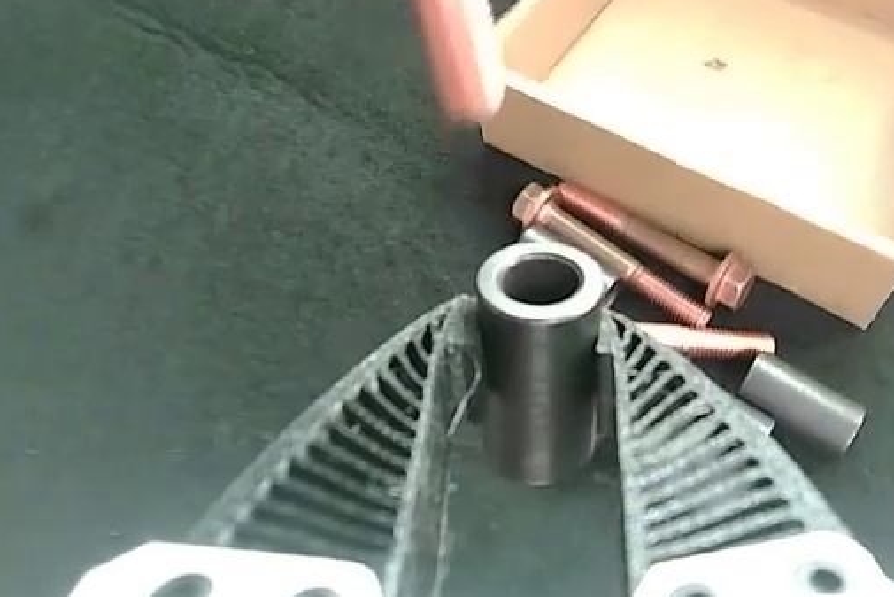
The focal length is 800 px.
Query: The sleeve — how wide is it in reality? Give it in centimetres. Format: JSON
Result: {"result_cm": 1.6}
